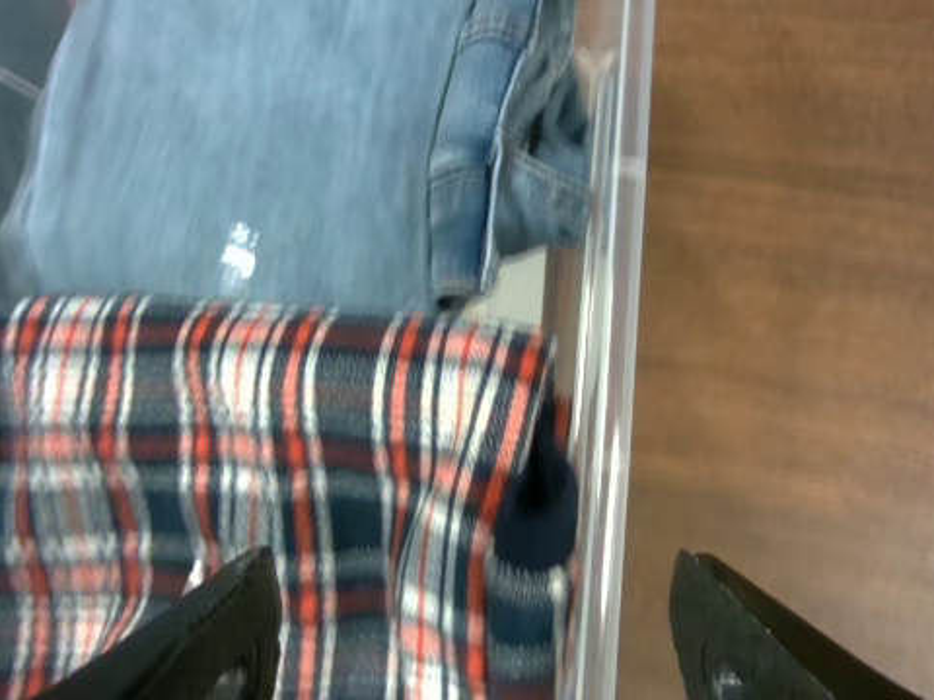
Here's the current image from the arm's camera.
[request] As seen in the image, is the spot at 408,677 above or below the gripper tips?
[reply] below
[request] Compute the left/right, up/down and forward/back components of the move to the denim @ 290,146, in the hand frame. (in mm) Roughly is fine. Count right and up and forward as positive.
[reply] [-78, +41, +181]
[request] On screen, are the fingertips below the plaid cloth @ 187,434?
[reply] yes
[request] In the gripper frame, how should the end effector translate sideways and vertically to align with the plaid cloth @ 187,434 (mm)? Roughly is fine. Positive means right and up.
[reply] [-102, -43]
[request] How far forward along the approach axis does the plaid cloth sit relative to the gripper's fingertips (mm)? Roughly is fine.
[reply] 107
